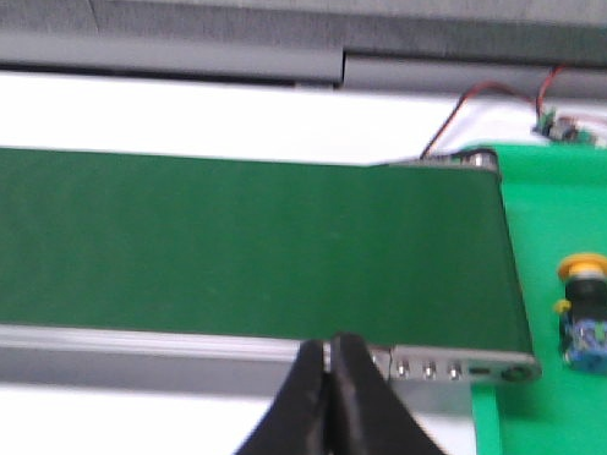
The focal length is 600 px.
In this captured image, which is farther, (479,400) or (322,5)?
(322,5)

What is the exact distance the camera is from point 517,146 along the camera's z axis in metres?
0.480

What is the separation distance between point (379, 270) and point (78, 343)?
0.172m

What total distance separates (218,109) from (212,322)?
29.1 cm

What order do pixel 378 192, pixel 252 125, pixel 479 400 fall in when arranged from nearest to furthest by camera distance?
1. pixel 479 400
2. pixel 378 192
3. pixel 252 125

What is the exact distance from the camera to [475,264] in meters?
0.353

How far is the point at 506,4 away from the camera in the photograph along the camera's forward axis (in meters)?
0.509

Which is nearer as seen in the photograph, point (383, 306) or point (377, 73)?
point (383, 306)

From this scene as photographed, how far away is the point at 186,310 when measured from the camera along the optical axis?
34.1 cm

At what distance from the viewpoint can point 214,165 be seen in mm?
421

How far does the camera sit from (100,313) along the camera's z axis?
0.342m

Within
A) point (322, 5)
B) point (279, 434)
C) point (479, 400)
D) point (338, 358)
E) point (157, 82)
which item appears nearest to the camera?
point (279, 434)

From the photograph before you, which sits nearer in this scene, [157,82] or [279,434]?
[279,434]

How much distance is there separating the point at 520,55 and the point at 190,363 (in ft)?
1.256

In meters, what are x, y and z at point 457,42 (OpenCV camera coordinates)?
(0.134, -0.162, 0.517)

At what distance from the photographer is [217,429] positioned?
14.29 inches

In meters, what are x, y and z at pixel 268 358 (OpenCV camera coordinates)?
(-0.019, 0.071, 0.327)

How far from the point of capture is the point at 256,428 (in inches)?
3.26

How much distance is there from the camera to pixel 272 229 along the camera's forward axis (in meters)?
0.379

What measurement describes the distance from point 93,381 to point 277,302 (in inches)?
5.00

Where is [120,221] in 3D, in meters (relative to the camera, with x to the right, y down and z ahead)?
(-0.116, -0.004, 0.388)

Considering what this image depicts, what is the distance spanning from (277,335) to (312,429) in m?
0.248

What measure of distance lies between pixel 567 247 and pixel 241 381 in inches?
10.13
